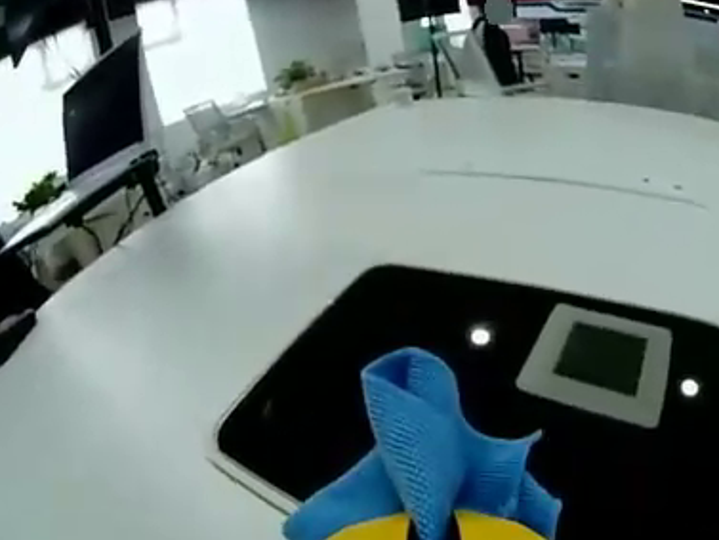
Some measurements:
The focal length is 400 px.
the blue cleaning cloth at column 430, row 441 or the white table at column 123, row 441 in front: the blue cleaning cloth
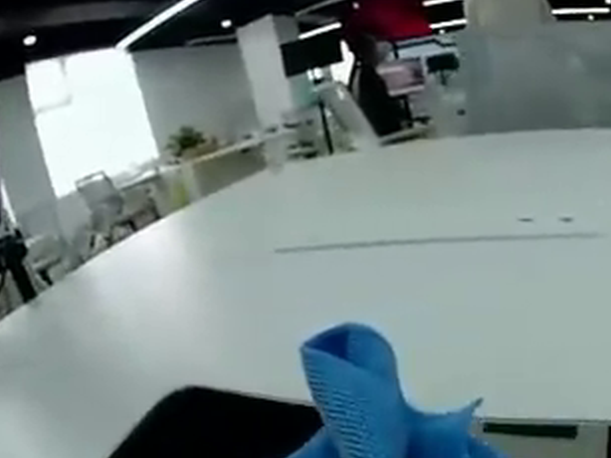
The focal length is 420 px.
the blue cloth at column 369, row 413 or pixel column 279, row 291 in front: the blue cloth at column 369, row 413
